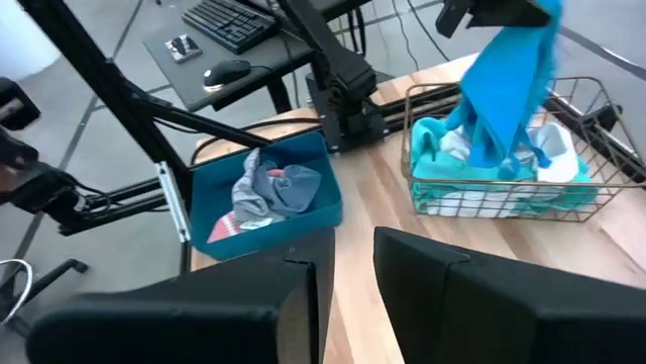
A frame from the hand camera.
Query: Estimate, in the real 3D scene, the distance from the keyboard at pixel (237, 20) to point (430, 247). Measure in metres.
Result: 1.095 metres.
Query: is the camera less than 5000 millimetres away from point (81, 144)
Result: Yes.
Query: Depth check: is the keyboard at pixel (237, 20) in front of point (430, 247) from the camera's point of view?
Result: No.
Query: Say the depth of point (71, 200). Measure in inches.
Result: 25.5 inches.
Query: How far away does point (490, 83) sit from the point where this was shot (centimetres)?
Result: 40.3 centimetres.
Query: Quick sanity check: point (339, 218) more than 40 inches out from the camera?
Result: No.
